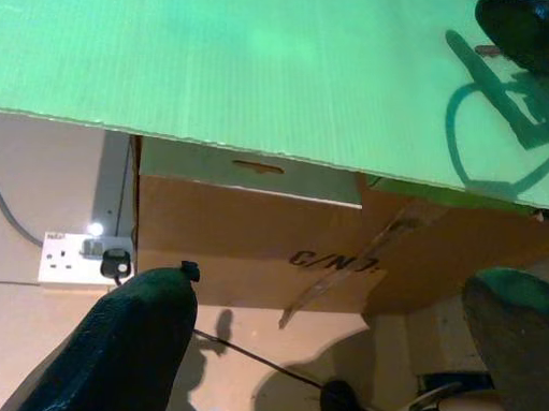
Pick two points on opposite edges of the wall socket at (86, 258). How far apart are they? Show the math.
Physical size: about 8.5 cm
Opposite edges: (84, 289), (88, 235)
Size in pixels = sqrt((88 - 84)^2 + (289 - 235)^2) = 54 px
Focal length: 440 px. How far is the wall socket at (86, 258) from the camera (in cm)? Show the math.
Distance = focal length * physical size / size in pixels = 440 * 8.5 / 54 = 69.3 cm
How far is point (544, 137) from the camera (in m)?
0.254
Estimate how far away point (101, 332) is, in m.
0.068
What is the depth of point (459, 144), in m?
0.224
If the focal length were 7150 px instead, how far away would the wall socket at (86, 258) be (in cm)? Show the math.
Distance = focal length * physical size / size in pixels = 7150 * 8.5 / 54 = 1125.5 cm
